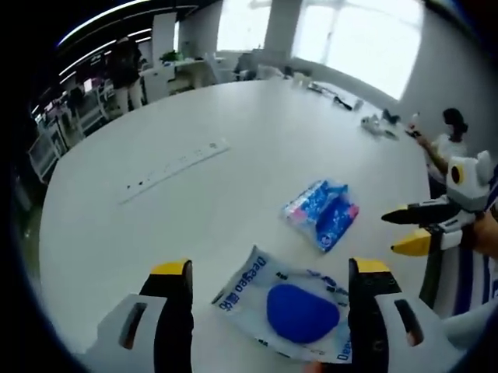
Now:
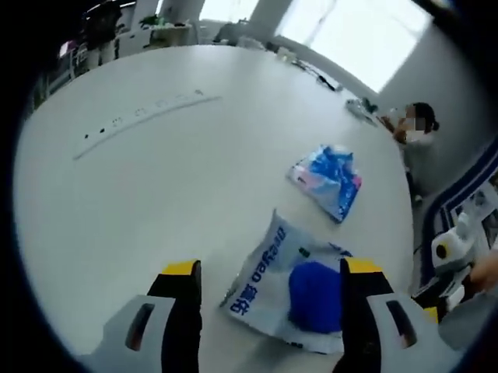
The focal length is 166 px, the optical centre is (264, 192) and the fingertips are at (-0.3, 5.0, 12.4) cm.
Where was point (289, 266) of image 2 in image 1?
[267, 285]
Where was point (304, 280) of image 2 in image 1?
[279, 296]
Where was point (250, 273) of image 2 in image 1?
[233, 285]
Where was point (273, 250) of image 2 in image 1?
[252, 273]
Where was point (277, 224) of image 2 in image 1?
[256, 254]
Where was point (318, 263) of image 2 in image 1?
[293, 285]
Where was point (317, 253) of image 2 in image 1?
[295, 277]
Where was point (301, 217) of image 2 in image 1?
[286, 249]
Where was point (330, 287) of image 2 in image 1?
[304, 304]
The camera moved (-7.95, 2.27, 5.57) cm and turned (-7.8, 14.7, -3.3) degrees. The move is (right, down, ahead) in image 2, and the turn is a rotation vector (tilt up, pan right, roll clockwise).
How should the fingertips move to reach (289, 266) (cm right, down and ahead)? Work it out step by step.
In image 1: (267, 285)
Lens distortion: noticeable, but triangulation still works here
Without the rotation = (267, 285) rotated by (7.8, -14.7, 3.3) degrees = (220, 258)
Parallax in x = 220 − 289 = -69 px
Pixels from centre = 220 − 264 = -44 px
Depth = (focal length × move right − pixels from centre × move ahead) / parallax = (166 × (-7.95) − (-44) × 5.57) / (-69) = (-1319.7 − (-245.08)) / (-69) = -1074.62 / (-69) = 15.6 cm
Right of the camera ≈ 2.5 cm
Down from the camera ≈ 7.6 cm
Offset = (right, down, depth) − fingertips = (2.5, 7.6, 15.6) − (-0.3, 5.0, 12.4) = (2.8, 2.6, 3.2) cm
Is that point where the fingertips would close? no
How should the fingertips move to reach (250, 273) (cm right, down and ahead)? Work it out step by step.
In image 1: (233, 285)
Lens distortion: noticeable, but triangulation still works here
Without the rotation = (233, 285) rotated by (7.8, -14.7, 3.3) degrees = (184, 261)
Parallax in x = 184 − 250 = -66 px
Pixels from centre = 184 − 264 = -80 px
Depth = (focal length × move right − pixels from centre × move ahead) / parallax = (166 × (-7.95) − (-80) × 5.57) / (-66) = (-1319.7 − (-445.6)) / (-66) = -874.1 / (-66) = 13.2 cm
Right of the camera ≈ -1.3 cm
Down from the camera ≈ 7.1 cm
Offset = (right, down, depth) − fingertips = (-1.3, 7.1, 13.2) − (-0.3, 5.0, 12.4) = (-1.0, 2.1, 0.8) cm
Is that point where the fingertips would close? no
